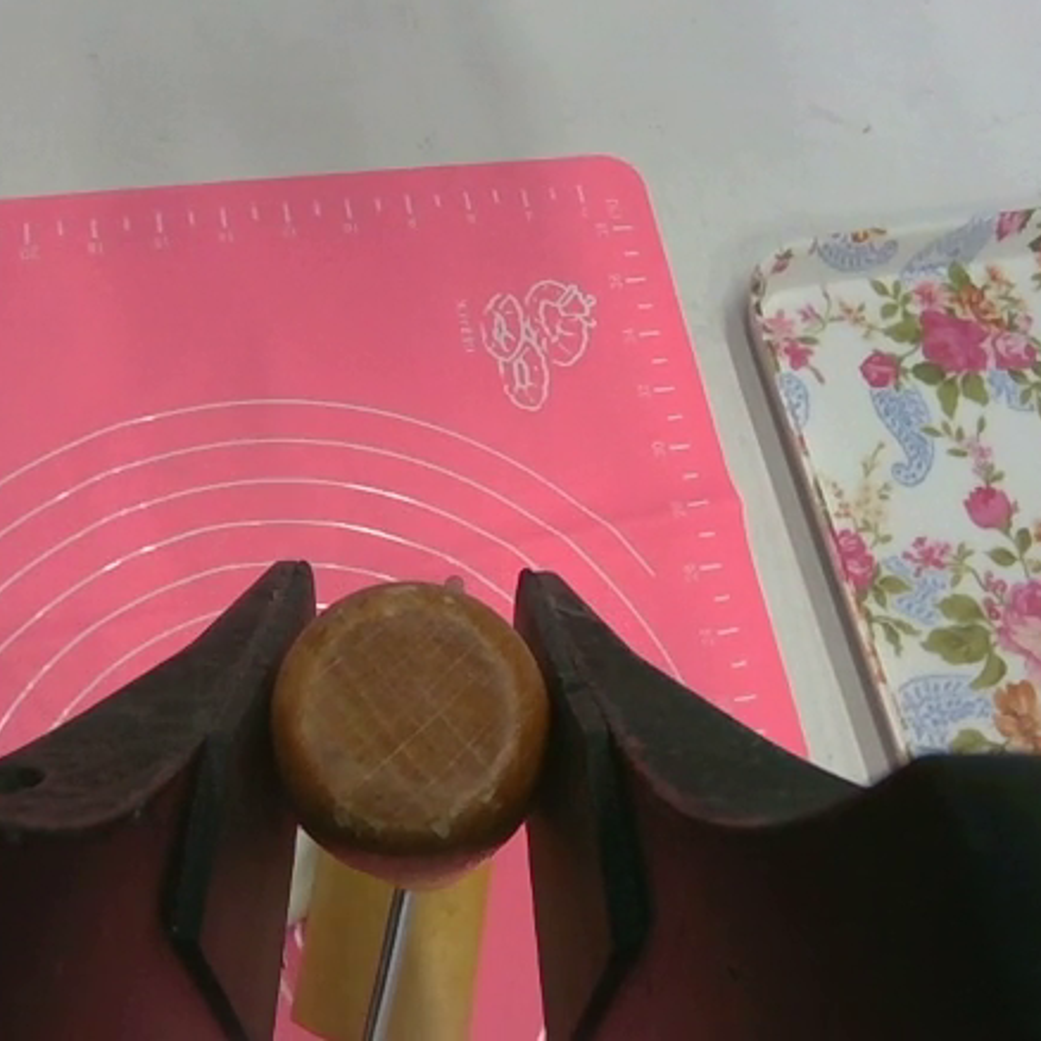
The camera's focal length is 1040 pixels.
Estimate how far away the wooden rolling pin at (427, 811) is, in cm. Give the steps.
Physical size ≈ 2.1 cm
Edge pixels: (298, 811), (526, 811)
Apparent size = 526 - 298 = 228 px
Distance from the camera = focal length × physical size / apparent size = 1040 × 2.1 / 228 = 9.6 cm
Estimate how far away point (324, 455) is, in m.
0.299
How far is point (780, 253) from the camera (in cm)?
32.7
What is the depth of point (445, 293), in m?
0.323
